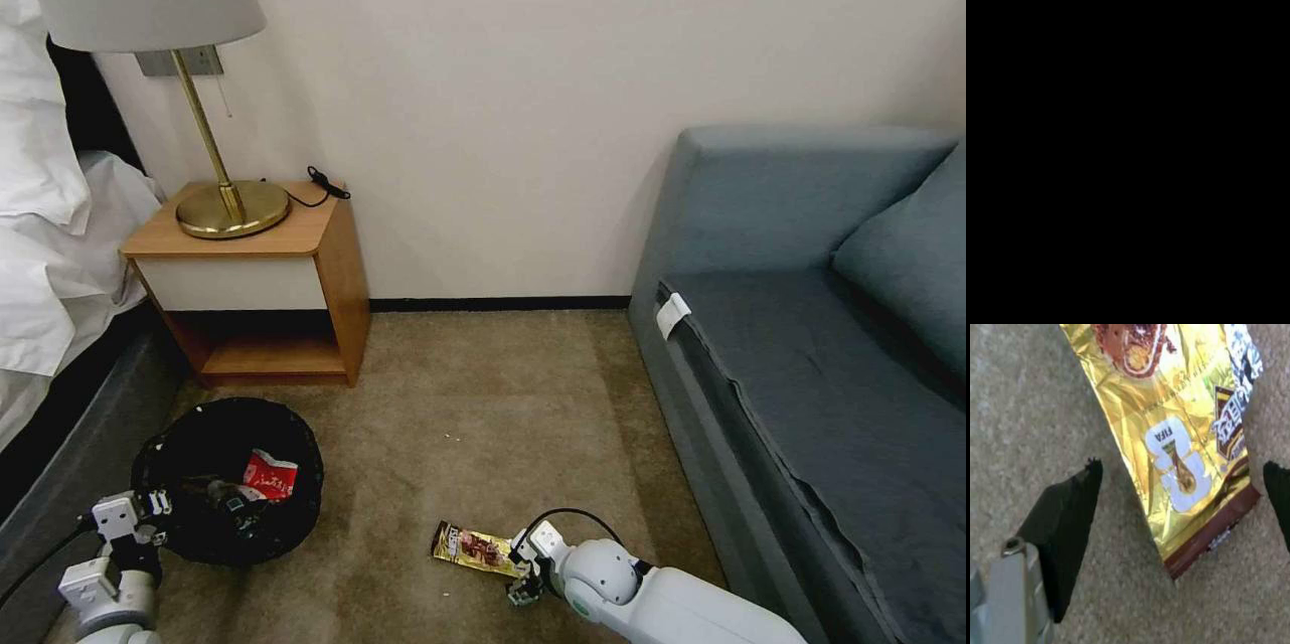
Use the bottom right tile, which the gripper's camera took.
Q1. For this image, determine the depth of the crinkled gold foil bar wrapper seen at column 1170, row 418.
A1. About 0.115 m.

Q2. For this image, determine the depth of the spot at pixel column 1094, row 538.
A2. About 0.132 m.

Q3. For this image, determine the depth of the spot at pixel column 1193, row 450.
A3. About 0.113 m.

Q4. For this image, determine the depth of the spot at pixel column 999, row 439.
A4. About 0.134 m.

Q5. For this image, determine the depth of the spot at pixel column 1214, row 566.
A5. About 0.130 m.

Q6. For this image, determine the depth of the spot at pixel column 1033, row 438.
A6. About 0.134 m.

